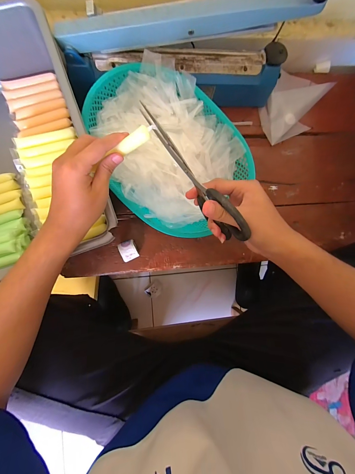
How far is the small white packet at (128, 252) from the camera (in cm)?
44.2
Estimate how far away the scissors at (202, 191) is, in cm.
27.4
